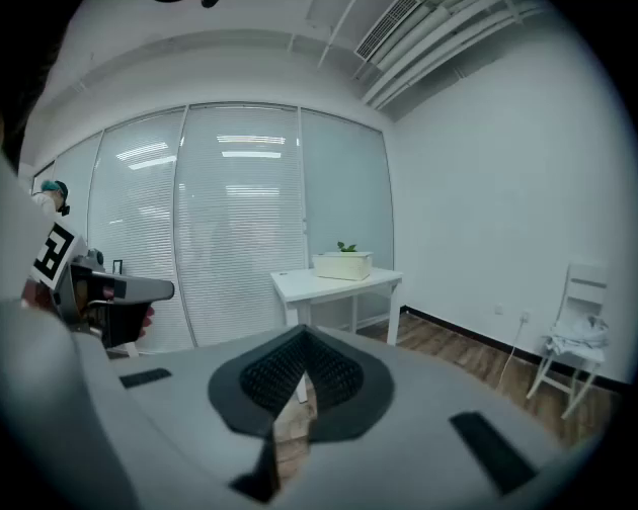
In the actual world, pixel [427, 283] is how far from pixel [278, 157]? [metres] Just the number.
1.99
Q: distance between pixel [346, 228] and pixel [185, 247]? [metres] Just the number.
1.40
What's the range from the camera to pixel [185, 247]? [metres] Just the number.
0.95
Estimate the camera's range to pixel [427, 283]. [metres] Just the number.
1.51
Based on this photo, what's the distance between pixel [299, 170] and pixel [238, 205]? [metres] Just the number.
0.60
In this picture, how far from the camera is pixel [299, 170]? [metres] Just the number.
1.24
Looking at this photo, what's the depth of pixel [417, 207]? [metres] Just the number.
1.57
